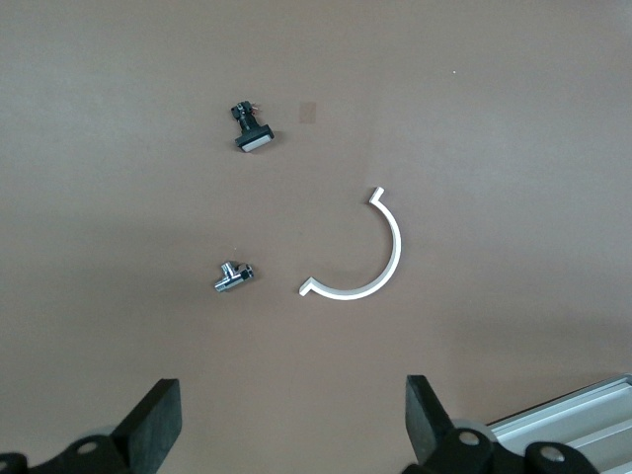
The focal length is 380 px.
| pixel 199,46 depth from viewpoint | 52.6 centimetres |
| pixel 164,286 depth from viewpoint | 57.5 centimetres |
| measured depth of pixel 207,71 | 53.1 centimetres |
| range to pixel 539,160 | 55.4 centimetres |
| pixel 553,382 range from camera | 60.6 centimetres |
| camera depth of pixel 203,376 | 59.7 centimetres |
| spatial distance pixel 199,46 to pixel 164,286 | 34.8 centimetres |
| distance camera to pixel 394,132 | 54.6 centimetres |
